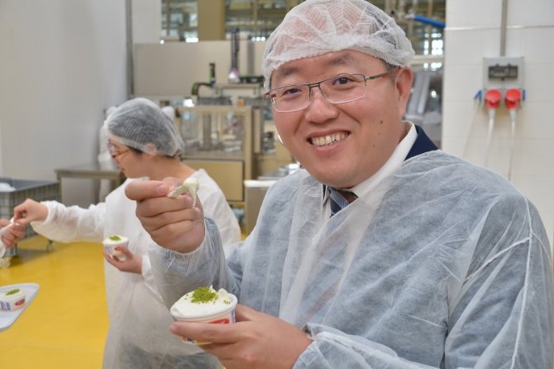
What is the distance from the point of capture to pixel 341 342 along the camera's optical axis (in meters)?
0.84

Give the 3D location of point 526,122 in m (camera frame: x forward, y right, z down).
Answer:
(2.67, 1.23, -0.31)

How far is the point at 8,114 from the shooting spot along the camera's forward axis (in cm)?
455

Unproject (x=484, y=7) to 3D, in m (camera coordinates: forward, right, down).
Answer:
(2.66, 1.02, -0.87)

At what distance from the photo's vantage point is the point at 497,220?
2.86 ft

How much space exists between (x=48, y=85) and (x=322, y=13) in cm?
461

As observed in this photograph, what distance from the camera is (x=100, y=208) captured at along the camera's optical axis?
2.15 meters

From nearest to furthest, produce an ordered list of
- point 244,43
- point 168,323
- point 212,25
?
point 168,323, point 244,43, point 212,25

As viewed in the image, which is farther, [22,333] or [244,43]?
[244,43]

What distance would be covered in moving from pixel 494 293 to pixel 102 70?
5.63 metres

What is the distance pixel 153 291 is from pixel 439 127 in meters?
3.15

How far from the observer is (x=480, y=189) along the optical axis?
0.92 metres

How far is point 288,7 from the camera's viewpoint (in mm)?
7668

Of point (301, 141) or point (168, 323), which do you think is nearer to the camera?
point (301, 141)

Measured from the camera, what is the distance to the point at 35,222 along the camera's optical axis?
2.06 m

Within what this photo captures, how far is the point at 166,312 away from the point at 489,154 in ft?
5.97

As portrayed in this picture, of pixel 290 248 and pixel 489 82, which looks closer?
pixel 290 248

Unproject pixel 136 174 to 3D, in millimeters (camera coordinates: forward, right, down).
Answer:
(2082, -538, -37)

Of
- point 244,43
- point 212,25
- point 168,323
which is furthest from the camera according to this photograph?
point 212,25

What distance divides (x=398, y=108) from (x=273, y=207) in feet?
1.22

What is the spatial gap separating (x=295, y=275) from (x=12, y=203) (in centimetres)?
353

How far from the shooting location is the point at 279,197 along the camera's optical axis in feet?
4.10

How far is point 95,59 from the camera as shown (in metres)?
5.71
